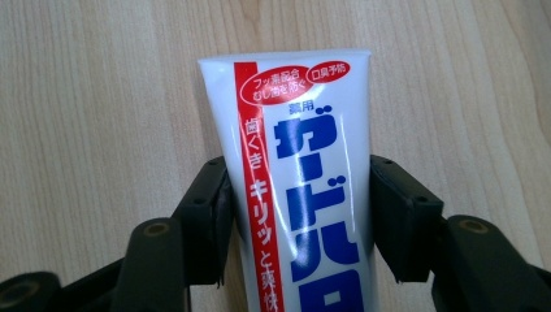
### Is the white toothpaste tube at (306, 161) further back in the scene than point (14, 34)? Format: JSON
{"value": false}

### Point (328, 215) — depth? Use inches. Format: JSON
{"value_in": 2.9}

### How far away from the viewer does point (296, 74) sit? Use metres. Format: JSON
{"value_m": 0.073}

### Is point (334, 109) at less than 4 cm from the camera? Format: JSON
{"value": false}

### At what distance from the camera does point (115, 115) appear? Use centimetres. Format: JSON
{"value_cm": 10.9}

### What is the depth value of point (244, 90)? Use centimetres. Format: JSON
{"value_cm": 7.3}

